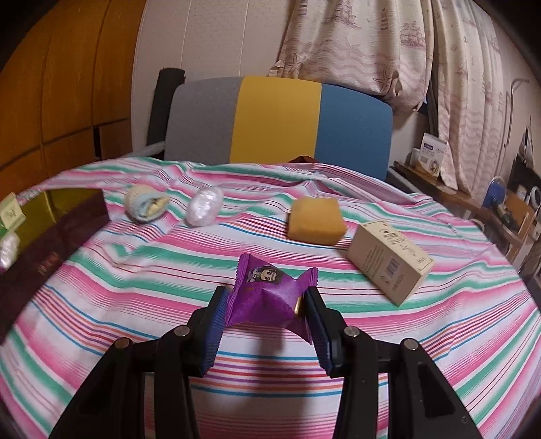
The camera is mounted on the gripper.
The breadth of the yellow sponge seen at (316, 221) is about 7.0 cm.
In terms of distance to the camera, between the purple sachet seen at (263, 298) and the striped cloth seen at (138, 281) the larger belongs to the striped cloth.
